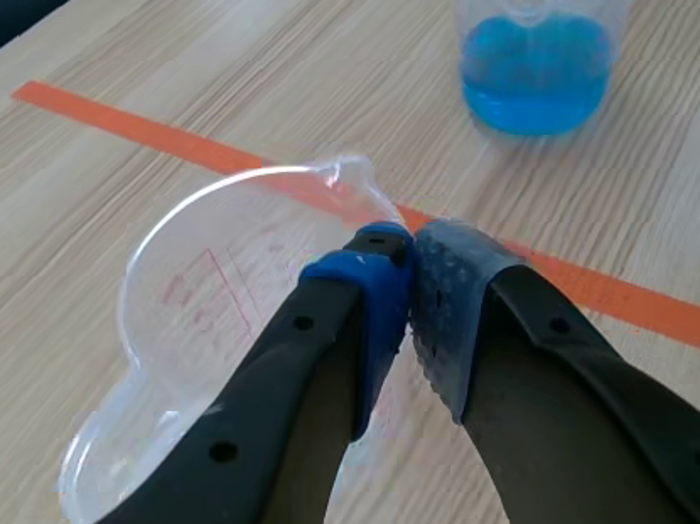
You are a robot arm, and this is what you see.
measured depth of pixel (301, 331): 0.087 m
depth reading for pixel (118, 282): 0.328 m
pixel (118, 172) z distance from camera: 0.385 m
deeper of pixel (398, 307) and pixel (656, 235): Pixel (656, 235)
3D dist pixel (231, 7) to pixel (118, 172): 0.184 m
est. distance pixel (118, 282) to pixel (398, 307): 0.246 m
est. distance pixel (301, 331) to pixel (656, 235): 0.259 m
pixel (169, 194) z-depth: 0.365 m
